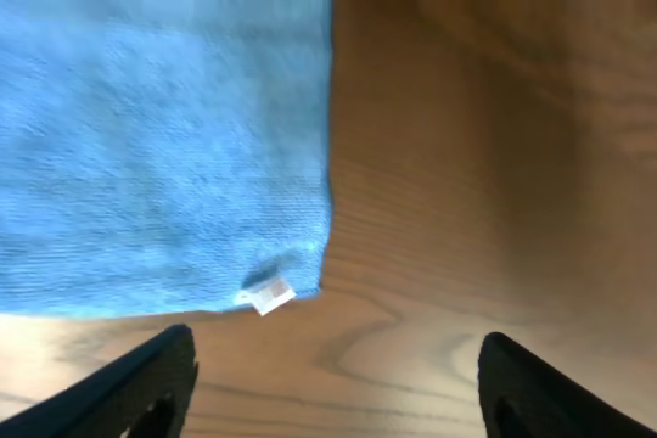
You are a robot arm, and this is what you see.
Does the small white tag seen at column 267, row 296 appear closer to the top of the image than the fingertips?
Yes.
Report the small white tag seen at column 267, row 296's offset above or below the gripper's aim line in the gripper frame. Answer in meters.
Down by 0.057 meters.
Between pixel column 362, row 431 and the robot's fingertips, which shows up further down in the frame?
Pixel column 362, row 431.
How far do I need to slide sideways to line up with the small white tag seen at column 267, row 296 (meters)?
Left by 0.038 meters.
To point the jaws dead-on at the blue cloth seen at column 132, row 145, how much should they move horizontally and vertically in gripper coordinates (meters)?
Left by 0.095 meters; up by 0.026 meters.
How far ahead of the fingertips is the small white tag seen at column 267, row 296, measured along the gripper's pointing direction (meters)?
0.106 meters.
